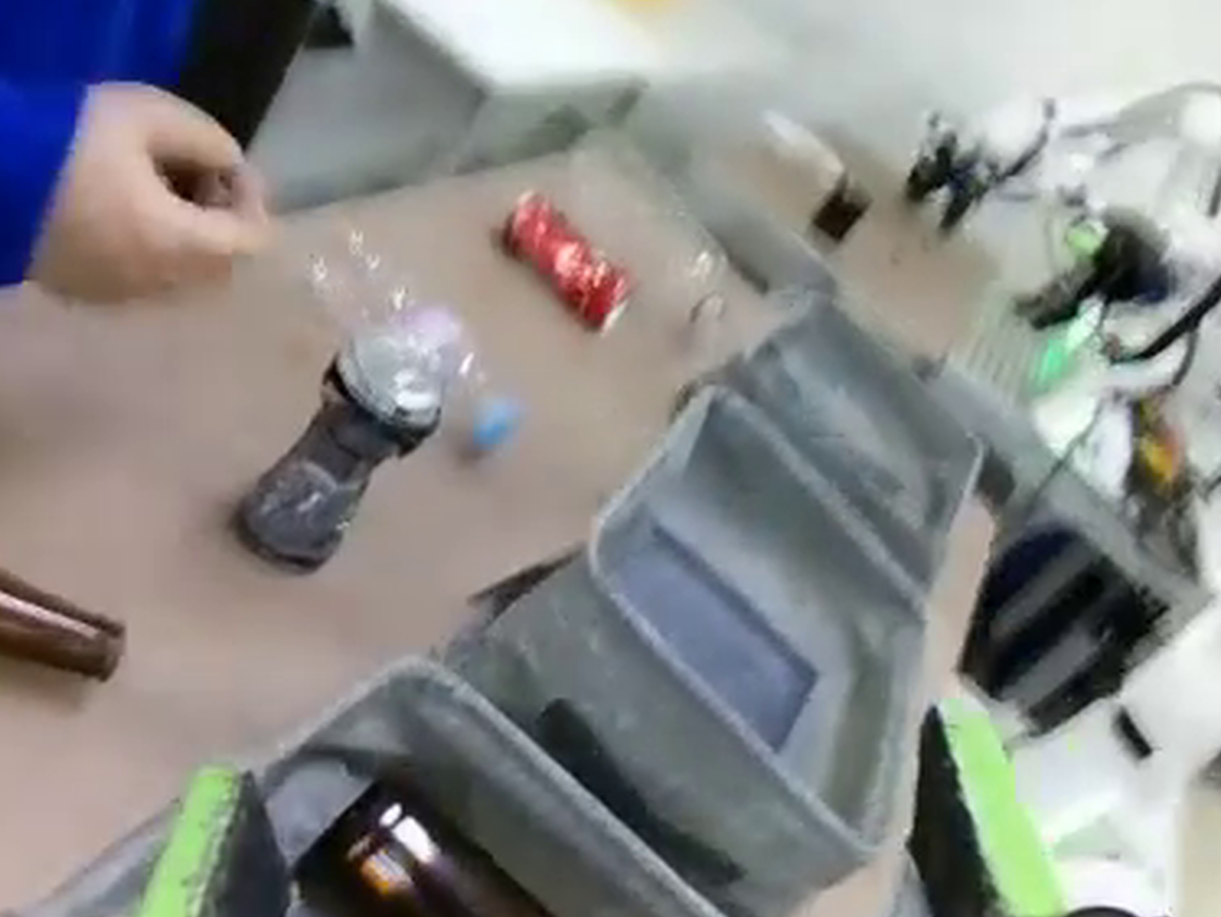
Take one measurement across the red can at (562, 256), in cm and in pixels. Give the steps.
Actual size: about 12.5 cm
Edge pixels: (513, 209), (622, 313)
Size in the image = sqrt((622 - 513)^2 + (313 - 209)^2) = 151 px
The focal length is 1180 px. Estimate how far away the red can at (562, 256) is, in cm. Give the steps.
Distance = focal length * actual size / size in the image = 1180 * 12.5 / 151 = 97.7 cm
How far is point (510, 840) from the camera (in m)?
0.504
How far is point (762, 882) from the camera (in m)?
0.544
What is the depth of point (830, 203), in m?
2.088
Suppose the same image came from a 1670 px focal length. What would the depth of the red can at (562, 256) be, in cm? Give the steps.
Distance = focal length * actual size / size in the image = 1670 * 12.5 / 151 = 138.2 cm
